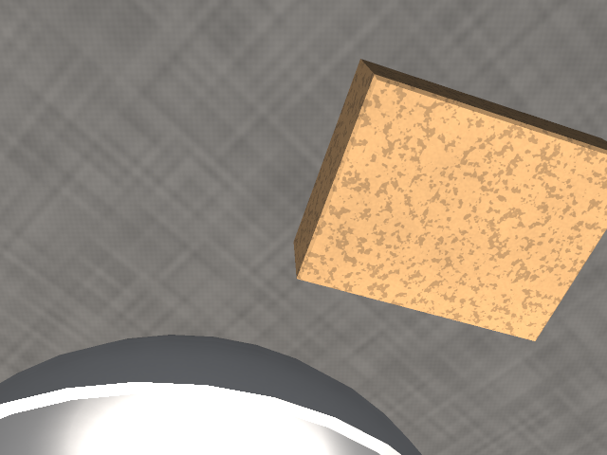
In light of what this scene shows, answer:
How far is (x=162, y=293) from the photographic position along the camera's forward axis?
0.16 metres

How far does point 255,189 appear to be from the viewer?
0.485 ft

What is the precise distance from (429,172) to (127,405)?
119 millimetres

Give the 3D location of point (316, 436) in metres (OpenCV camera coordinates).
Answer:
(0.004, 0.069, 0.181)

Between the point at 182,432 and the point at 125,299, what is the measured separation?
5.2 cm

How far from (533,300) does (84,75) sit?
125 millimetres

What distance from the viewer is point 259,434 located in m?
0.18

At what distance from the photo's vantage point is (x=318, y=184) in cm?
14.2

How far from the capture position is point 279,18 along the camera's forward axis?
0.424 feet

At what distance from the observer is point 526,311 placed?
144mm

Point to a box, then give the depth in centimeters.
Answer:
[457, 204], 12.9 centimeters

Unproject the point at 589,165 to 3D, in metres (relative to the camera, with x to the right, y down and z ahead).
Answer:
(0.064, -0.014, 0.127)

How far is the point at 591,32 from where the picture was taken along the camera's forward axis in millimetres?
135

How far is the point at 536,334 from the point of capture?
0.15 m

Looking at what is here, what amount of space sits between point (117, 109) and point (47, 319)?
0.07m
